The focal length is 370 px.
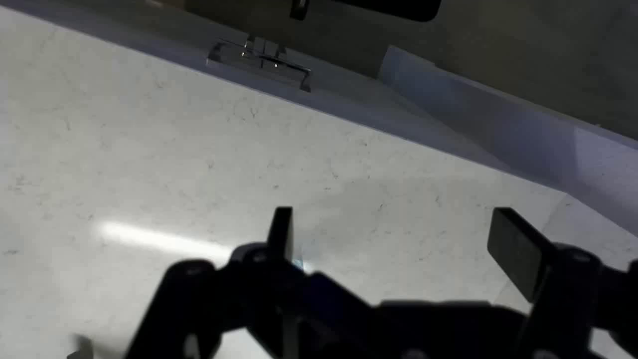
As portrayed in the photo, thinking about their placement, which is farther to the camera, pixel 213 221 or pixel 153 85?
pixel 213 221

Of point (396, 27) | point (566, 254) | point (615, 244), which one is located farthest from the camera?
point (396, 27)

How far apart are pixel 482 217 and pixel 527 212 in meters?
0.064

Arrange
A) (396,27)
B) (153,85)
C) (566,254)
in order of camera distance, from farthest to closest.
(396,27), (153,85), (566,254)

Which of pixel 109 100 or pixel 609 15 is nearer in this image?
pixel 109 100

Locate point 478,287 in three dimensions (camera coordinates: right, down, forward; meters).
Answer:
(0.230, 0.159, 0.537)

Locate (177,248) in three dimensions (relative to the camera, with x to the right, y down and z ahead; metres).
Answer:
(-0.172, 0.081, 0.437)

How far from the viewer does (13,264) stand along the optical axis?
1.371ft

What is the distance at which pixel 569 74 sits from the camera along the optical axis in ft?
4.600

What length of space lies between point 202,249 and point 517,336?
1.354ft

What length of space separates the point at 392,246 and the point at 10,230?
1.448 ft

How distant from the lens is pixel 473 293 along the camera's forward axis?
0.541 metres

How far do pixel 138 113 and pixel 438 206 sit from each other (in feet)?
1.176

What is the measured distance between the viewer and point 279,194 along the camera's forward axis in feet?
1.391

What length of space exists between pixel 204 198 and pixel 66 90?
16.6cm

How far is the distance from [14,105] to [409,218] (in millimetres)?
436

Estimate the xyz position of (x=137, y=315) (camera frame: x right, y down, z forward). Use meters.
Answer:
(-0.238, 0.175, 0.473)

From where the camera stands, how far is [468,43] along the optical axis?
1.300 meters

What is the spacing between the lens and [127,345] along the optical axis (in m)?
0.493

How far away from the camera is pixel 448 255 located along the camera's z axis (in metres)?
0.501

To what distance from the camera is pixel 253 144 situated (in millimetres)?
393

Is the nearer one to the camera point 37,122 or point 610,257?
point 37,122

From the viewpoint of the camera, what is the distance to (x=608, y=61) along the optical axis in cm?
139.7
